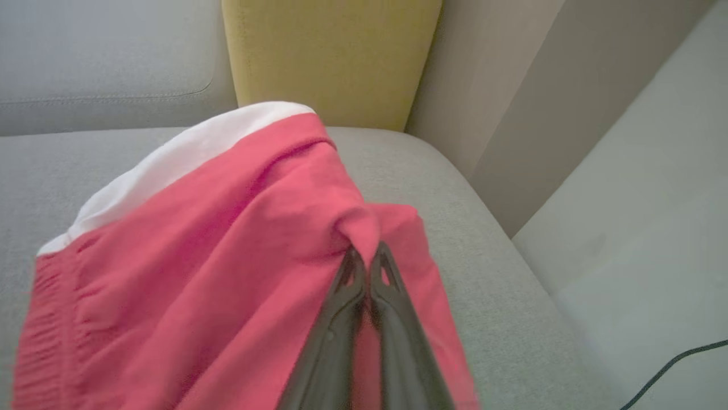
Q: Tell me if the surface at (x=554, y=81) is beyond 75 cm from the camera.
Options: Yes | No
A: No
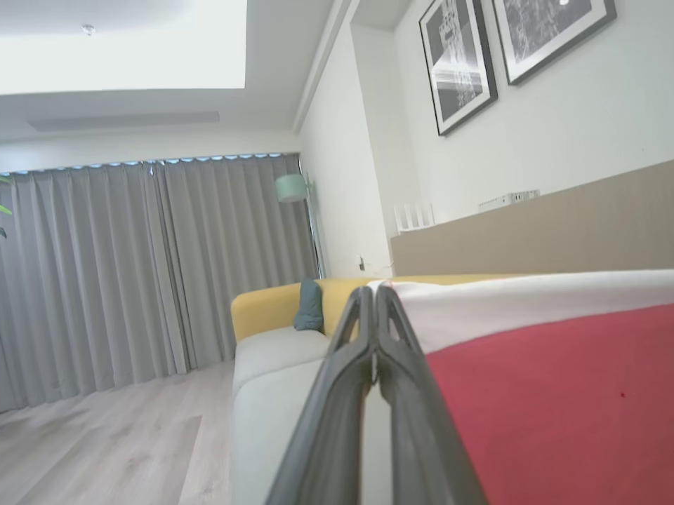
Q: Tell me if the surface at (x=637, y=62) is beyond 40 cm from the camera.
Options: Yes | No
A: Yes
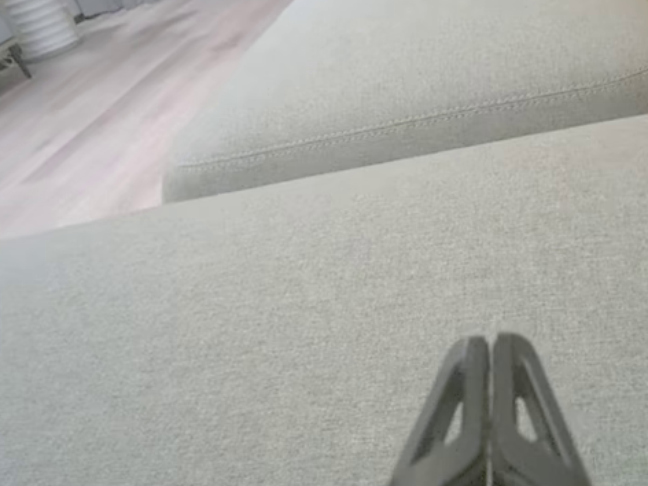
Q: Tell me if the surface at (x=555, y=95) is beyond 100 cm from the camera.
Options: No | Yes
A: No
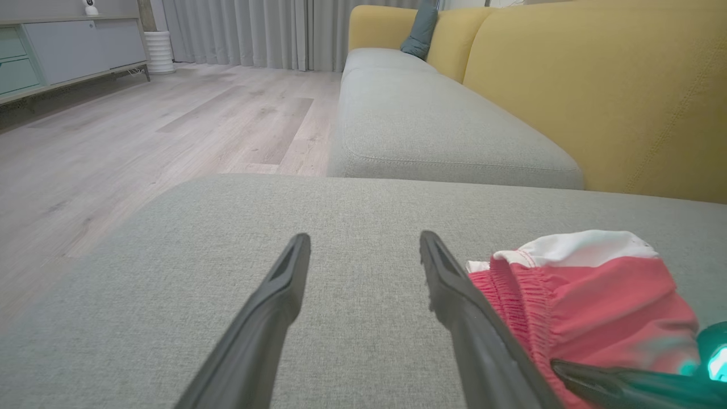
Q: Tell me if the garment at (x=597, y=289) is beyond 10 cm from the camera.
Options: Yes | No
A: Yes
